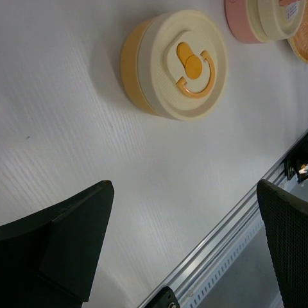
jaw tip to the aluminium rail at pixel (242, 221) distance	0.440 meters
